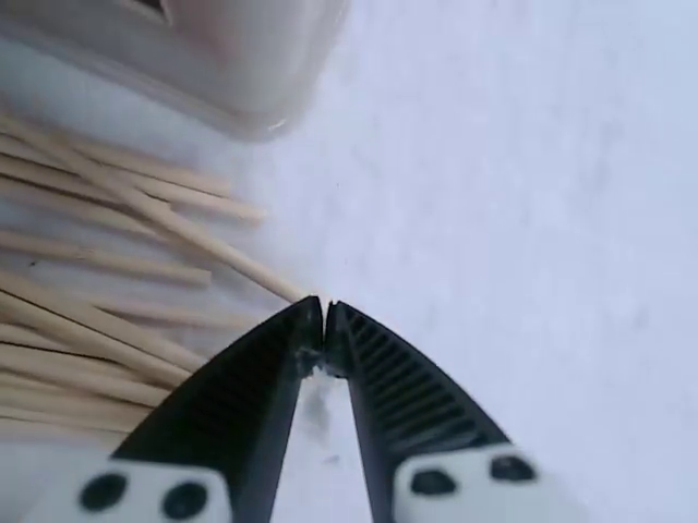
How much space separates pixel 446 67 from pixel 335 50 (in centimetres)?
4.4

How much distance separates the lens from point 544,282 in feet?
0.626

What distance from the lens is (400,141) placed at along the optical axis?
0.187 meters

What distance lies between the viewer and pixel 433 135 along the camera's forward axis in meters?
0.190

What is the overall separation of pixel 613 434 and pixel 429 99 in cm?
14.7

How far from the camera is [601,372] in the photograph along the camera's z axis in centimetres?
19.1

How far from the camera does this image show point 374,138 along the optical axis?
185 millimetres

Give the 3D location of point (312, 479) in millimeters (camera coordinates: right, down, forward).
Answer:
(-16, 73, 166)

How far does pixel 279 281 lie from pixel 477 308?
74 mm

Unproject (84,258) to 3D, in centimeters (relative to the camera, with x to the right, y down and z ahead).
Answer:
(-9.0, -0.1, 16.2)

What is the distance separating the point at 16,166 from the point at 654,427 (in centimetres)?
24.8

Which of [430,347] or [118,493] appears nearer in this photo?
[118,493]

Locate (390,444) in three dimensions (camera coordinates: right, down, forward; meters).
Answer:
(0.005, 0.032, 0.087)

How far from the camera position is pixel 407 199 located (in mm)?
184

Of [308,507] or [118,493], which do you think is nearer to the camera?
[118,493]

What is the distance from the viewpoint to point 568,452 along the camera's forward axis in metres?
0.186

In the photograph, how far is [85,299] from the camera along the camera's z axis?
160mm

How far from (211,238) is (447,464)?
115 millimetres

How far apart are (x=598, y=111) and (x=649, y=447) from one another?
135 millimetres

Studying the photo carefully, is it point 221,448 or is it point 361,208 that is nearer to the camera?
point 221,448

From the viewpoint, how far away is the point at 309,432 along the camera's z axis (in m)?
0.167
